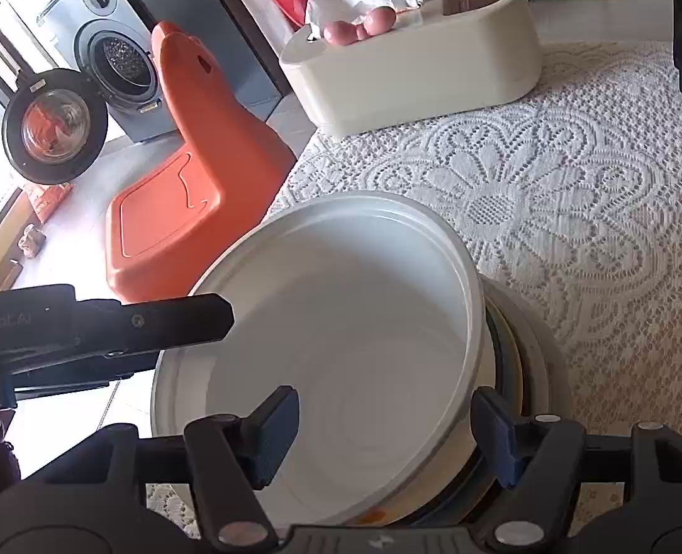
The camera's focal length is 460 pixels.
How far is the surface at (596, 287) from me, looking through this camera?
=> ~10.4 inches
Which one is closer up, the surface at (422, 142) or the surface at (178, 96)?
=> The surface at (422, 142)
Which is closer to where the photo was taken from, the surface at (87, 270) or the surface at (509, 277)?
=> The surface at (509, 277)
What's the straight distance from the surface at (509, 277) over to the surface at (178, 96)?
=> ~20.4 inches
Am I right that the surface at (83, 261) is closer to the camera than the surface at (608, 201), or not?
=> No
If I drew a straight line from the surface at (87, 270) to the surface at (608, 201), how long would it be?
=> ~70.6 inches
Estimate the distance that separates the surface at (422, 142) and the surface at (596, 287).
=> ~8.7 inches
